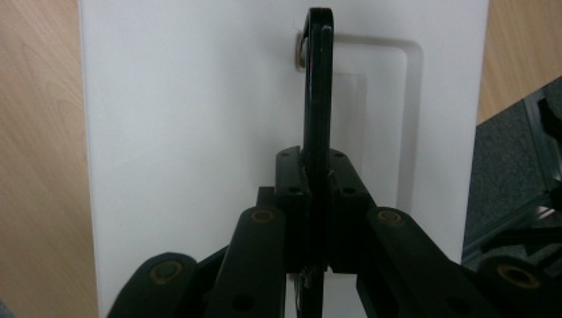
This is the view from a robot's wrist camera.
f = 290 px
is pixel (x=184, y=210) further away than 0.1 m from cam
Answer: yes
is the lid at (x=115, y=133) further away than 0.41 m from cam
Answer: no
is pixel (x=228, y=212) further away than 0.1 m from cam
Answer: yes
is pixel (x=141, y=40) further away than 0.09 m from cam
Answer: yes
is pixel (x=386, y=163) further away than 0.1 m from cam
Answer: yes
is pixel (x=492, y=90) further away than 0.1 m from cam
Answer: yes
